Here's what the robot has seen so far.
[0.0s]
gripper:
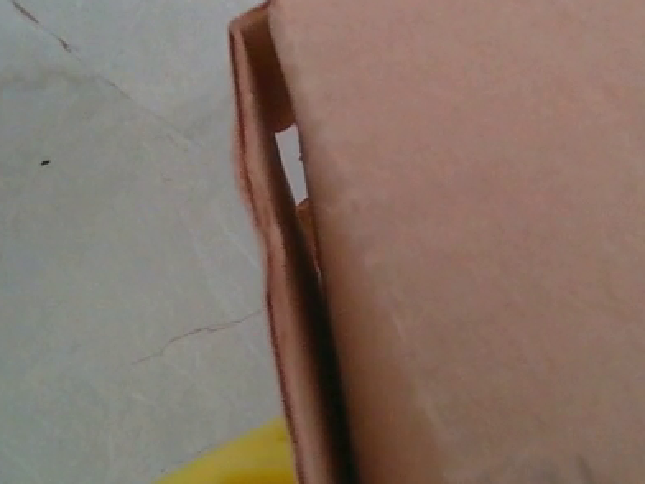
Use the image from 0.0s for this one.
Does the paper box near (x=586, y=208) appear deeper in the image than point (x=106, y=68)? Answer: No
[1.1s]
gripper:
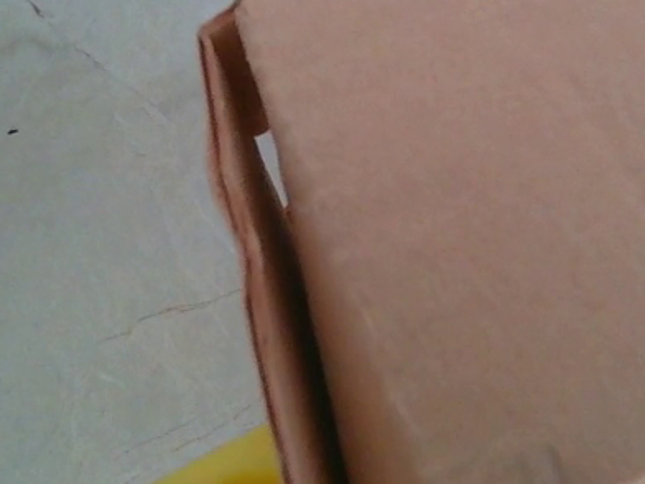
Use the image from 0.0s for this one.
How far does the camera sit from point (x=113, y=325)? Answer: ~133 mm
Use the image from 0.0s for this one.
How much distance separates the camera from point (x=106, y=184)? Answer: ~130 mm
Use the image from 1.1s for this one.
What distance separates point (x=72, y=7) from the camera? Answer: ~121 mm
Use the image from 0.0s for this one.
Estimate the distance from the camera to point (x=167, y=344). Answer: ~143 mm
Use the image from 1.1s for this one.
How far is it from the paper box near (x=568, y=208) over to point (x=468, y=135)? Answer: ~11 mm
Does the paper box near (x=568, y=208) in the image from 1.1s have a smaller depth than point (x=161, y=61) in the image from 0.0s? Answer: Yes
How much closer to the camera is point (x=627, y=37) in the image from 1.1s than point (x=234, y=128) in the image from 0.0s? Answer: 93 mm
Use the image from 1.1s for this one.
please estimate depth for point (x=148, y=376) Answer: ~144 mm
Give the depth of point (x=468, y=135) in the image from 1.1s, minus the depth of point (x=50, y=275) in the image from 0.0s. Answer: -67 mm
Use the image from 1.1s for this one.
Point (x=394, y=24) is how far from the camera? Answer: ~58 mm
